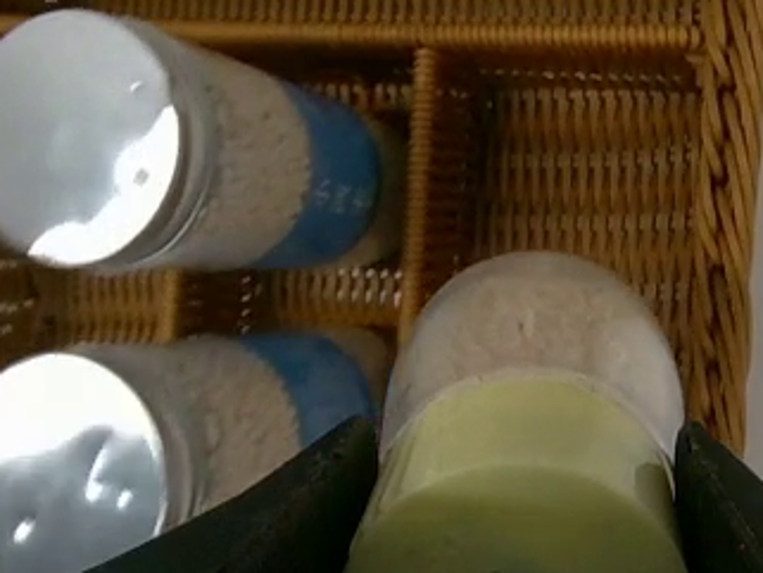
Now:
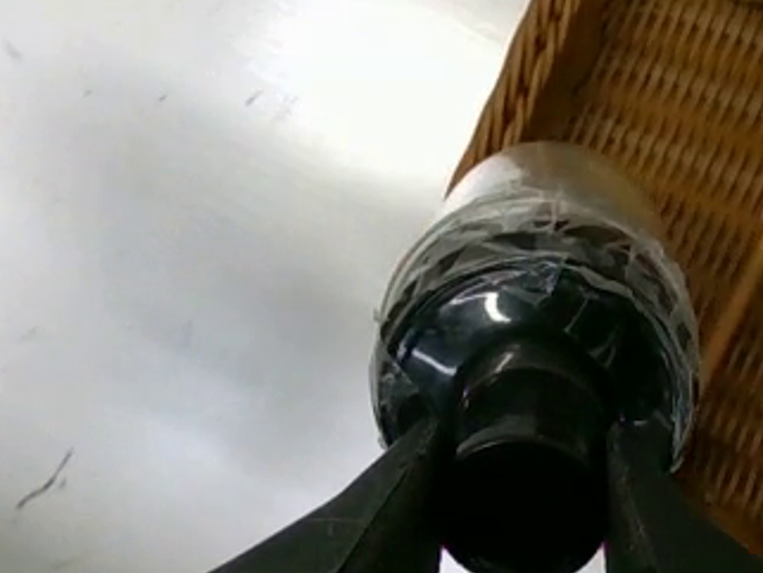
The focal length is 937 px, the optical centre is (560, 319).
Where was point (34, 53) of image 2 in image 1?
out of view
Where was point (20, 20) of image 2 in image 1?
out of view
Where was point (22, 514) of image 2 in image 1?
out of view
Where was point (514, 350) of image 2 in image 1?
moved
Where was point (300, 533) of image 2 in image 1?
on the gripper
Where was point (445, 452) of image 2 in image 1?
on the gripper
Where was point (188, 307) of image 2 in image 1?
out of view
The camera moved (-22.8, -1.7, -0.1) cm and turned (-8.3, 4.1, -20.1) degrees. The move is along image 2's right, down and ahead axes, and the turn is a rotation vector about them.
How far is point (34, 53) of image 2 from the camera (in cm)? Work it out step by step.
Same point in image 1: out of view, so can't triangulate
Estimated depth ≈ 40.6 cm
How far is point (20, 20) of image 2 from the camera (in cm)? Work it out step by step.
Same point in image 1: out of view, so can't triangulate
Estimated depth ≈ 40.5 cm
